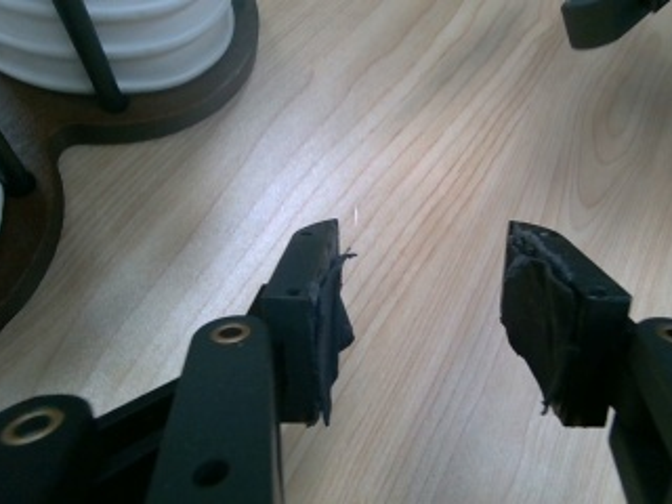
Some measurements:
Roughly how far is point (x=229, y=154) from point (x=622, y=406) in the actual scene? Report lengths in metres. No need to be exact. Estimated: 0.14m.
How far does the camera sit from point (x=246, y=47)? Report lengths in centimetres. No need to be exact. 17cm from the camera.
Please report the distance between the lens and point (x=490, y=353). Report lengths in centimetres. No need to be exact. Somewhere near 16cm.
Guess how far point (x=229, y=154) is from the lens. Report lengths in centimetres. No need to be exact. Looks like 17cm.
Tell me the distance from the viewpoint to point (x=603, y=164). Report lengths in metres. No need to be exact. 0.21m.
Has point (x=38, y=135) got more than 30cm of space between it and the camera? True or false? false
